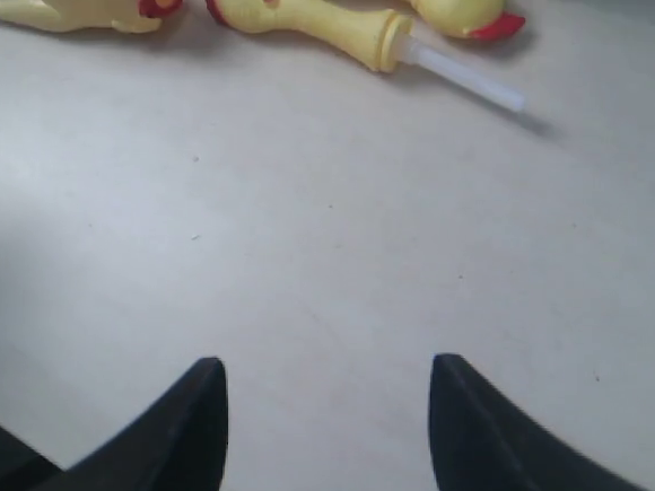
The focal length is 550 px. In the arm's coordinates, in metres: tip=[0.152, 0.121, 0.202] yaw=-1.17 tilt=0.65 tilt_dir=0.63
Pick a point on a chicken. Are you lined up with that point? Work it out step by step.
Chicken: at (52, 16)
Spot straight below the gripper: (378, 401)
Gap right in the picture ≈ -0.248 m
Gap up in the picture ≈ 0.283 m
Picture right, in the arm's axes = (cos(yaw), sin(yaw)) = (cos(-1.17), sin(-1.17)) = (0.390, -0.921)
Picture up, in the arm's axes = (-sin(yaw), cos(yaw)) = (0.921, 0.390)
Move = gap right * picture right + gap up * picture up = -0.248 * (0.390, -0.921) + 0.283 * (0.921, 0.390) = (0.164, 0.339) m
Goal = tip + move = (0.152, 0.121) + (0.164, 0.339) = (0.316, 0.460) m
Length of the move = sqrt(0.164^2 + 0.339^2) = 0.377 m
Lined up (within 0.02 m)? 0.377 >= 0.02, so no
